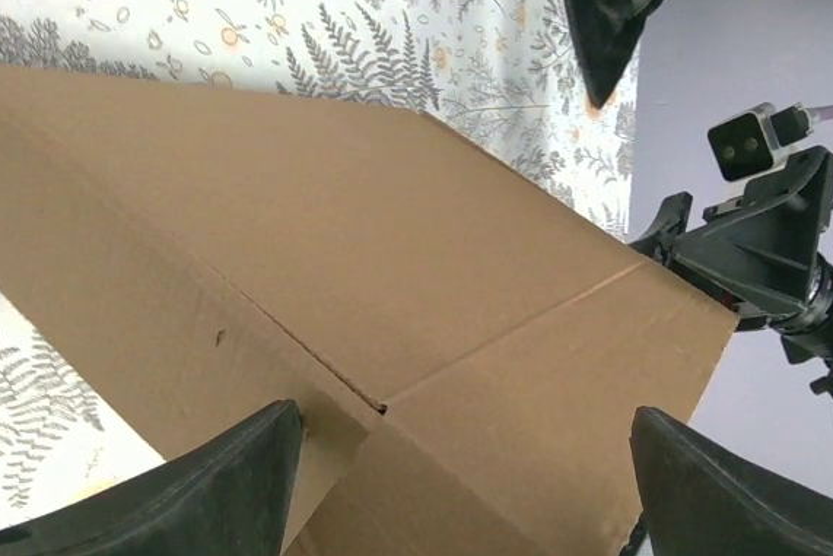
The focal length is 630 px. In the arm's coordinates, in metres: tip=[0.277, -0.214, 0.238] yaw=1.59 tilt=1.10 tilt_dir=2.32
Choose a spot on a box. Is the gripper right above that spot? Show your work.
Box: at (254, 247)
Where the gripper would land: (463, 408)
Gap right in the picture ≈ -0.006 m
Gap up in the picture ≈ 0.035 m
Picture right, in the arm's axes = (cos(yaw), sin(yaw)) = (cos(1.59), sin(1.59)) = (-0.019, 1.000)
Picture up, in the arm's axes = (-sin(yaw), cos(yaw)) = (-1.000, -0.019)
Move = gap right * picture right + gap up * picture up = -0.006 * (-0.019, 1.000) + 0.035 * (-1.000, -0.019) = (-0.035, -0.007) m
Target = tip + move = (0.277, -0.214) + (-0.035, -0.007) = (0.242, -0.221) m
Distance to move = sqrt((-0.035)^2 + (-0.007)^2) = 0.036 m
Lined up (within 0.02 m)? 0.036 >= 0.02, so no
